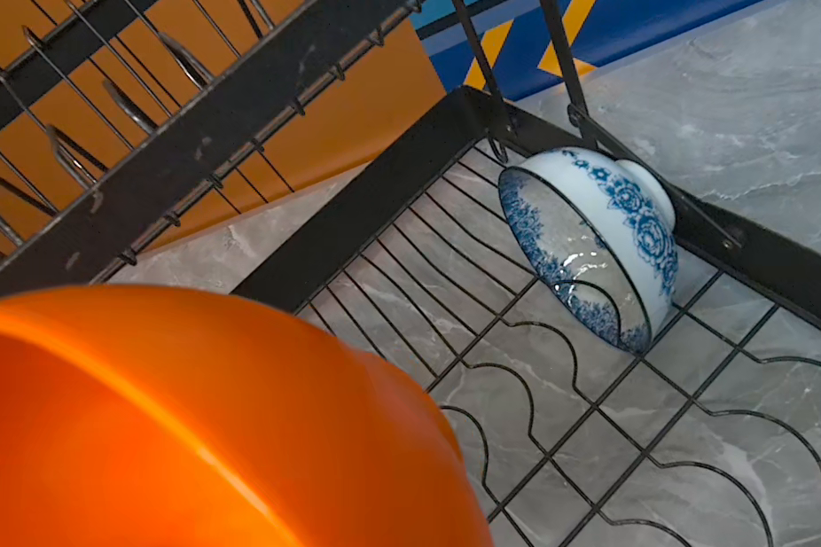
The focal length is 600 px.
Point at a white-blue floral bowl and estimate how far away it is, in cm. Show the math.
Pixel: (587, 209)
Edges: (533, 156), (670, 310)
Size in the image = sqrt((670 - 533)^2 + (310 - 156)^2) = 206 px
True size: about 9.6 cm
Depth = focal length * true size / size in the image = 600 * 9.6 / 206 = 28.0 cm
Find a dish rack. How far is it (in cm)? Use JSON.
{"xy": [758, 497], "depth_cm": 28.7}
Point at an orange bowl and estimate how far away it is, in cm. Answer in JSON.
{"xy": [332, 542], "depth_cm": 6.2}
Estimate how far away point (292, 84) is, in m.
0.18
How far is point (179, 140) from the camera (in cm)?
17.0
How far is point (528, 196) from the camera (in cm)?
35.3
